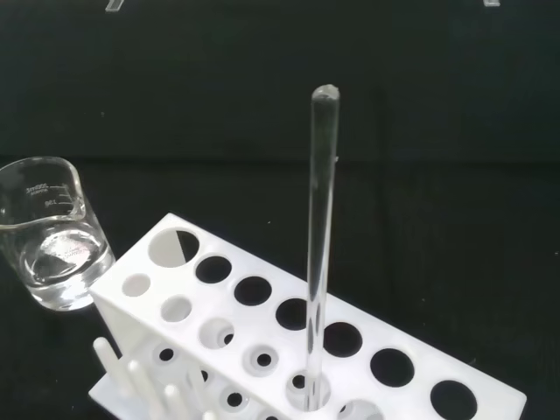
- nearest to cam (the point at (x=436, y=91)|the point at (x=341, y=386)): the point at (x=341, y=386)
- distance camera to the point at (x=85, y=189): 49.2 cm
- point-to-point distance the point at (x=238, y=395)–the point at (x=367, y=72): 39.7 cm
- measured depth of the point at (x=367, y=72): 60.5 cm
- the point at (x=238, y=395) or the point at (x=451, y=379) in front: the point at (x=451, y=379)
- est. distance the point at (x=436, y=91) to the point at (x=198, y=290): 38.5 cm
